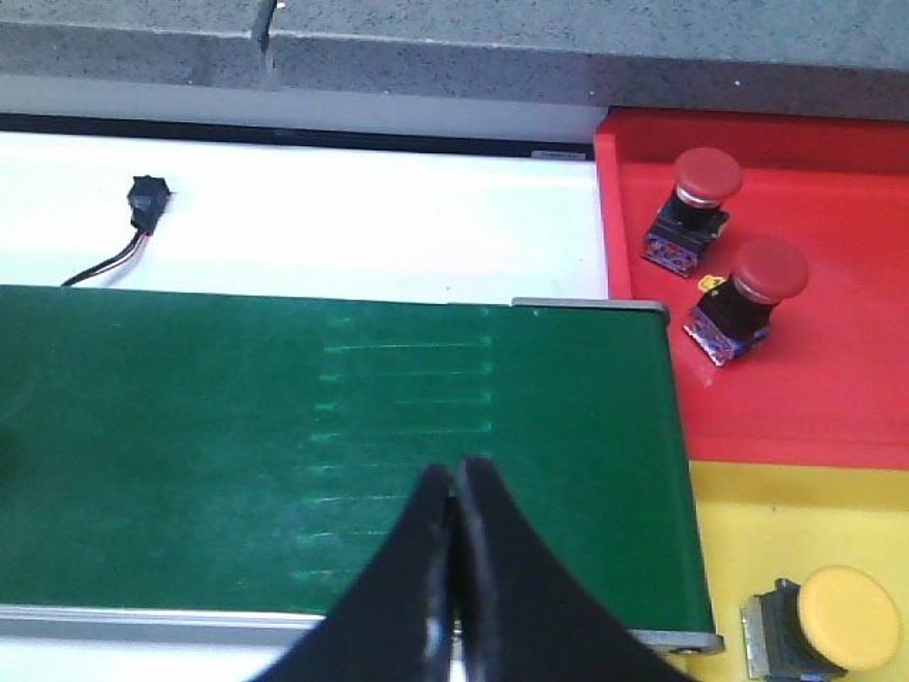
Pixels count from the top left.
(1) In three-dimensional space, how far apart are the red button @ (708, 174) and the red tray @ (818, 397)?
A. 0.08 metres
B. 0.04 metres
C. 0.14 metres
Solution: C
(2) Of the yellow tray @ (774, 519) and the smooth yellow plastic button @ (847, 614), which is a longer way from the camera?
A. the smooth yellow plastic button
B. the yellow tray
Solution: B
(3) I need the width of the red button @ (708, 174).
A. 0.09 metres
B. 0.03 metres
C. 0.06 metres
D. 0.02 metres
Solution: B
